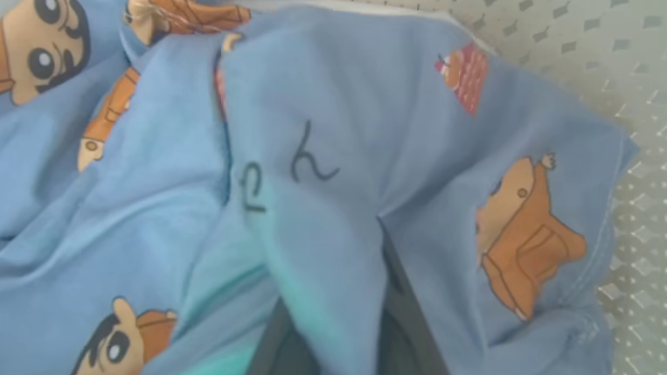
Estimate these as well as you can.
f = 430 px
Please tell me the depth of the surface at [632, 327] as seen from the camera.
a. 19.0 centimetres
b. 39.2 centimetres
a.
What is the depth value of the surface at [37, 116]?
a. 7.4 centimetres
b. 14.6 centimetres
b.
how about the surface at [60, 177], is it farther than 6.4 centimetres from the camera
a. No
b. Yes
b.
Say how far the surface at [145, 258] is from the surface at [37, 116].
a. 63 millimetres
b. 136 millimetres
a.
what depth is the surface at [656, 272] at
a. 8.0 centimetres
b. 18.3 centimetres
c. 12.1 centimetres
b.
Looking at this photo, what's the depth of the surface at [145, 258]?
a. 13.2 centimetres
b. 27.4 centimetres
a.
